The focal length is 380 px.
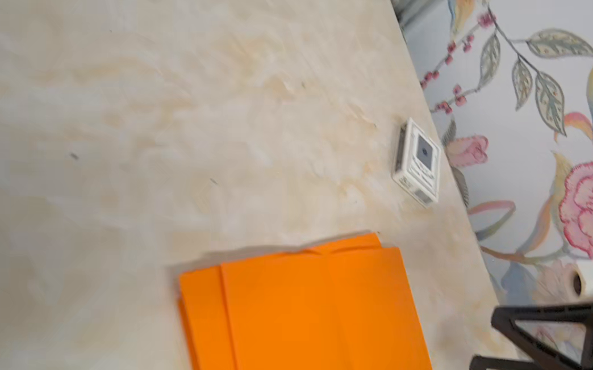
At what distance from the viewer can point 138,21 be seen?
0.325 metres

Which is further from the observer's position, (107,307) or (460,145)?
(460,145)

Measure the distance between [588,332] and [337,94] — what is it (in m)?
0.323

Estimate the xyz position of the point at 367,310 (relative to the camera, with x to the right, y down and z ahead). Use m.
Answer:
(0.064, 0.106, 0.328)

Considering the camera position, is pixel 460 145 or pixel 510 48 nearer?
pixel 510 48

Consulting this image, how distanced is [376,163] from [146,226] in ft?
0.874

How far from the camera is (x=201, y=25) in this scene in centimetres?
36.5

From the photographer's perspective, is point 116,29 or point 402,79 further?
point 402,79

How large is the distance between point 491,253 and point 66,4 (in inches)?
23.21

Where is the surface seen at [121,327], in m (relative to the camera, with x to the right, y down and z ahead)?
(-0.101, 0.078, 0.224)

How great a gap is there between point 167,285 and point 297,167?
0.160 metres

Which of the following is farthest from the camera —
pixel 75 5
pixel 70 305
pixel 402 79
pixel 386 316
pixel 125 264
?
pixel 402 79

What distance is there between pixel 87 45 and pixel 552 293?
1.984 ft

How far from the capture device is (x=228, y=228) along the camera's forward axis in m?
0.291

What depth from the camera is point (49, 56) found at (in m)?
0.270

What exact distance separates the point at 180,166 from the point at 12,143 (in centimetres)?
9.4

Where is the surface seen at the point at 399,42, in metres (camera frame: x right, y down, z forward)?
(0.160, -0.202, 0.604)

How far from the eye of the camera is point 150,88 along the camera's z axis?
1.000ft

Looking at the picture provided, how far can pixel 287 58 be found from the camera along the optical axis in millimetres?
419

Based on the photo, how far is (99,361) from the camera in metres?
0.211

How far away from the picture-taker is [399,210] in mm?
429

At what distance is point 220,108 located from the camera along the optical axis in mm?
336

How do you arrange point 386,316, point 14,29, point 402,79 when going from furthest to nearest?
point 402,79 > point 386,316 > point 14,29
